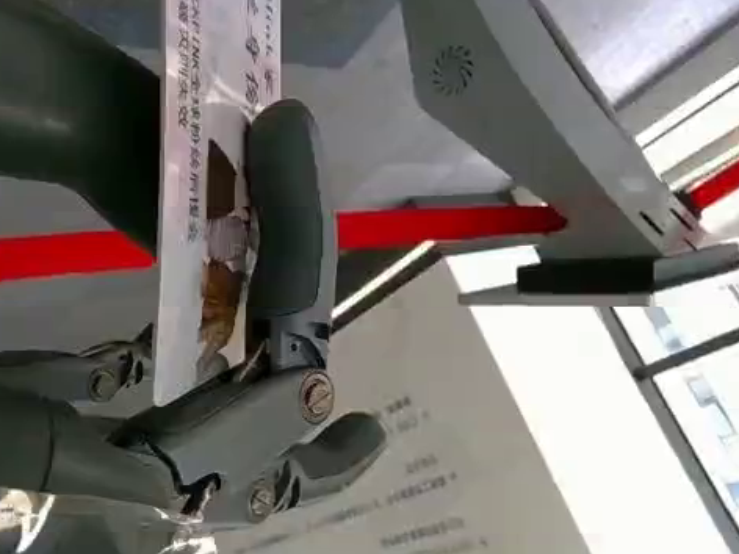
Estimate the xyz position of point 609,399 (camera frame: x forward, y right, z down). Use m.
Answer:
(3.411, 1.110, 0.578)

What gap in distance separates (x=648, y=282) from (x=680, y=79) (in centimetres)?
266.1

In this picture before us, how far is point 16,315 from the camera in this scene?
8.748ft

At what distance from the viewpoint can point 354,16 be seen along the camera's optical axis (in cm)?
182.0

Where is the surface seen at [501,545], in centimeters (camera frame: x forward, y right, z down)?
(304.8, 55.0, 115.4)

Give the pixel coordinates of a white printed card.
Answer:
(216,115)

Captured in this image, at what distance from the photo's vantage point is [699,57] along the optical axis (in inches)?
125.88

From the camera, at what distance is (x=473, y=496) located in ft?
10.30

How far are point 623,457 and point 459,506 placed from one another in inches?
30.00

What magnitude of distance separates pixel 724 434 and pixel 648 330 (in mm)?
584

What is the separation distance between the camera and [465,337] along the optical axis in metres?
3.15

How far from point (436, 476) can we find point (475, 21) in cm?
249.3

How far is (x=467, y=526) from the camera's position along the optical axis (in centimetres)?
316.9

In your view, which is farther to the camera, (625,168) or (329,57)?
(329,57)

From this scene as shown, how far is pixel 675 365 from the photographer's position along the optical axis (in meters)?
3.60

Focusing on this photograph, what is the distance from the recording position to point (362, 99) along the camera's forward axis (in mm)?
2238

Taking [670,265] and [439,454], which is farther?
[439,454]

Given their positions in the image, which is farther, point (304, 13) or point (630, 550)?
point (630, 550)
